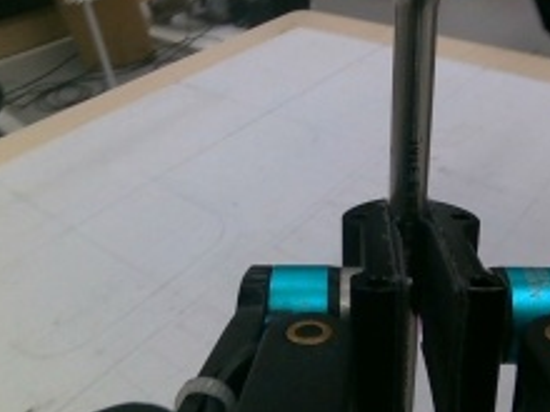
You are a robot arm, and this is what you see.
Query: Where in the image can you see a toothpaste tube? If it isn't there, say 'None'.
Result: None
